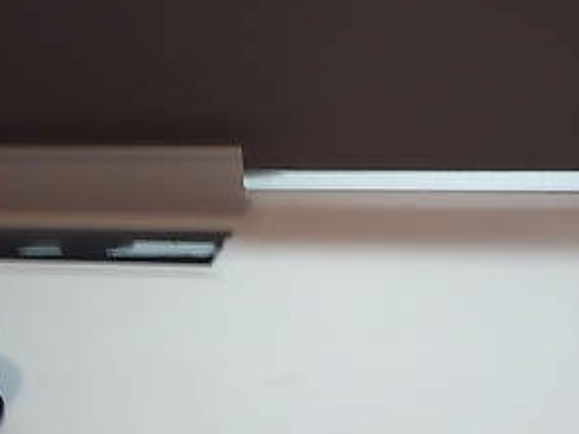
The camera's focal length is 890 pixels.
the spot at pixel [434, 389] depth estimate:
47.5 centimeters
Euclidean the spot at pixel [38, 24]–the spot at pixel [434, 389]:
45.0 centimeters
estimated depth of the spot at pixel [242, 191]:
71.3 centimeters
